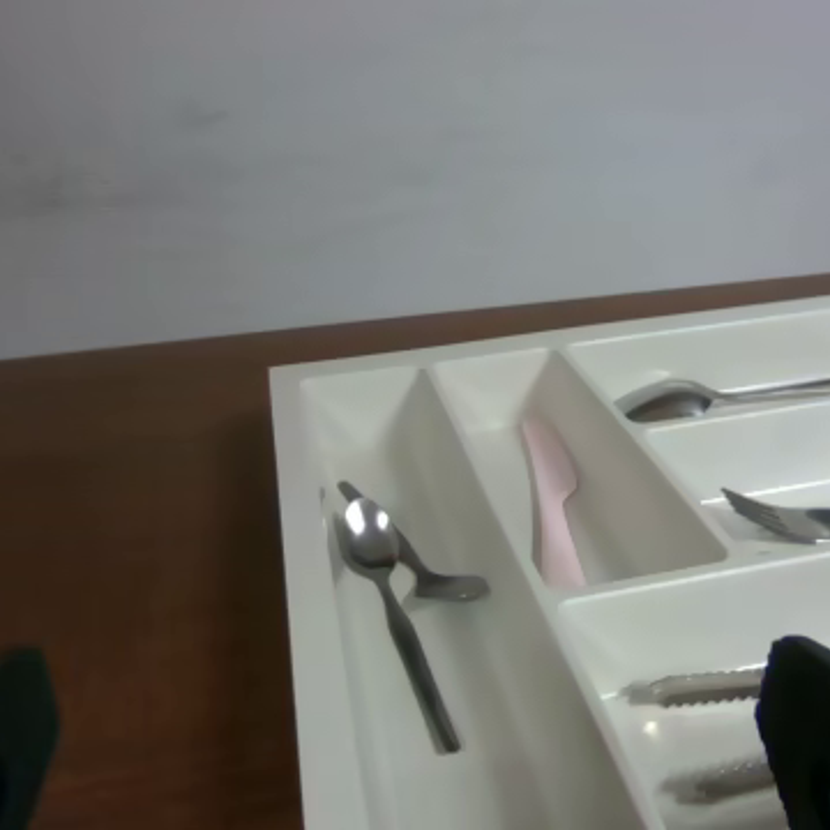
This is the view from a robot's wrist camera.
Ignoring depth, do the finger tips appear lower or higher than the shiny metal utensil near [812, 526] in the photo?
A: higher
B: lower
B
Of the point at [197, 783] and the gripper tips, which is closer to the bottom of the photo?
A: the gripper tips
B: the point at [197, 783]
B
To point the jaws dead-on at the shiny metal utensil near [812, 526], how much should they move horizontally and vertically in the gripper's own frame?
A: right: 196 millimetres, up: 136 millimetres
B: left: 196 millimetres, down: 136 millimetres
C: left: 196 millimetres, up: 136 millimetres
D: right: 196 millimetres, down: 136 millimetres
D
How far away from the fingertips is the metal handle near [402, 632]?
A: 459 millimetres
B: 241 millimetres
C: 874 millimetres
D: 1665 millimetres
B
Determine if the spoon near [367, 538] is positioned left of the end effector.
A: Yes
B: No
A
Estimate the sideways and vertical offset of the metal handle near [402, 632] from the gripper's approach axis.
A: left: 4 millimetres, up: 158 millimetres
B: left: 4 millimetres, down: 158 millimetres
B
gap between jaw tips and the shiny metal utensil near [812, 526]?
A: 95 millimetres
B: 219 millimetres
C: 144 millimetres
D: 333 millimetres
D
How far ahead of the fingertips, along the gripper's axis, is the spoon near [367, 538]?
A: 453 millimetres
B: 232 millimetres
B
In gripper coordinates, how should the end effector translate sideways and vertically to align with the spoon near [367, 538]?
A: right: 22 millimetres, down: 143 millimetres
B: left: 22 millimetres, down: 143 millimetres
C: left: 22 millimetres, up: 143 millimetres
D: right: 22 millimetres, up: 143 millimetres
B
